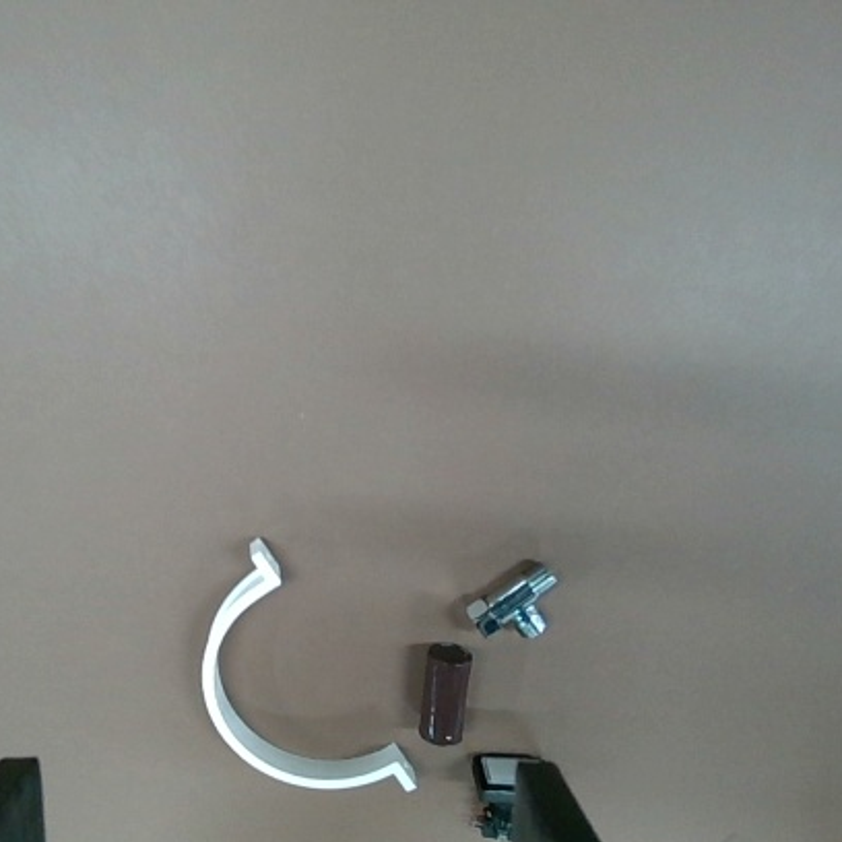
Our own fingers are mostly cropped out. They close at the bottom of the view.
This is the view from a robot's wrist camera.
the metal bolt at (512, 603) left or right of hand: right
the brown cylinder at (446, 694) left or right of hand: right
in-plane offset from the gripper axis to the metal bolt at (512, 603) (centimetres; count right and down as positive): (12.6, 3.1)
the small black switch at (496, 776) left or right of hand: right
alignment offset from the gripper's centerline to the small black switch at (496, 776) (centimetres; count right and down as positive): (12.3, 15.4)
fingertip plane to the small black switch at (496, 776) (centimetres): 36.1
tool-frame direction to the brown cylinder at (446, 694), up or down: down
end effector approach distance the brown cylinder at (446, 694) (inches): 13.7
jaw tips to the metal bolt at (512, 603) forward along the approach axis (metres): 0.341
